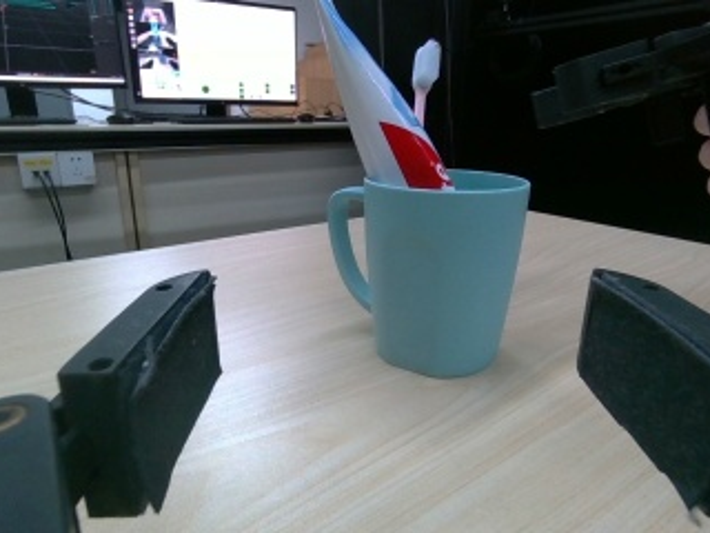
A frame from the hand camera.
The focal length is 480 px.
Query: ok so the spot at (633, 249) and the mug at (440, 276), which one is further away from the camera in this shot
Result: the spot at (633, 249)
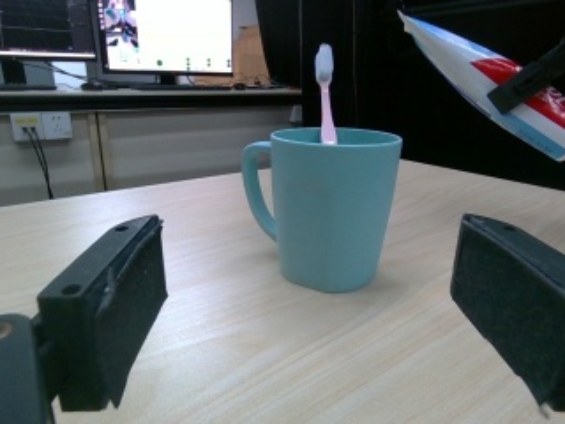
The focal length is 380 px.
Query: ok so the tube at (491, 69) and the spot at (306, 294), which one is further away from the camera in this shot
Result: the tube at (491, 69)
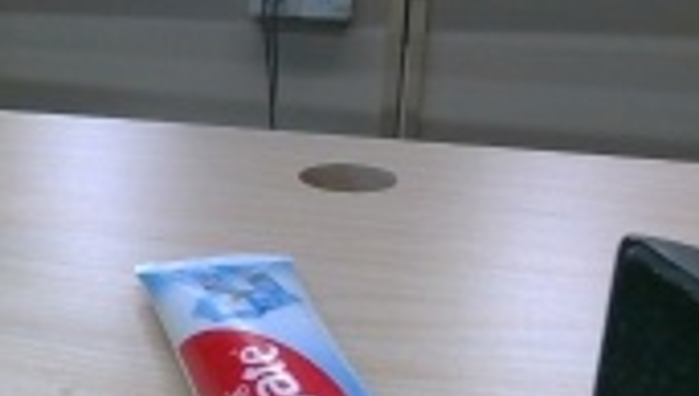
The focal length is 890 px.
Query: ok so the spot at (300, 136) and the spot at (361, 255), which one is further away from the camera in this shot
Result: the spot at (300, 136)
